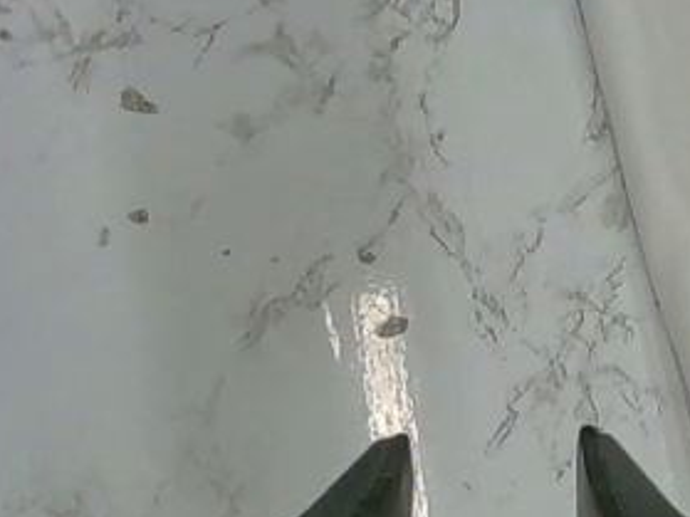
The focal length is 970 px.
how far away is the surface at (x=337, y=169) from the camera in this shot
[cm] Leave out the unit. 32
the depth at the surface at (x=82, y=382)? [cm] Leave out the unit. 30
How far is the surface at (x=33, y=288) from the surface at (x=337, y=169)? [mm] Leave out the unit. 97
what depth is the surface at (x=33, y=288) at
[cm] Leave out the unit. 29
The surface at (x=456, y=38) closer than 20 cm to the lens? no
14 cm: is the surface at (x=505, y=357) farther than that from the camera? yes
